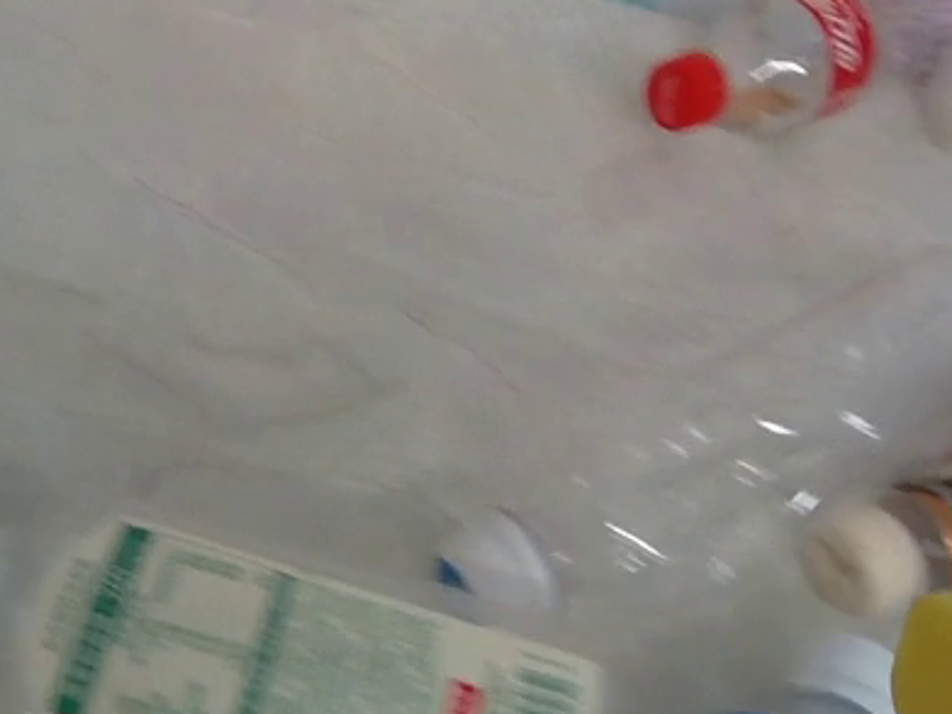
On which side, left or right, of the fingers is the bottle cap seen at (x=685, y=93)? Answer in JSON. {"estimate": "right"}
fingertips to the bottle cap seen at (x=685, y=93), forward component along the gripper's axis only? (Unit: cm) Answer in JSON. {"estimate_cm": 30.5}
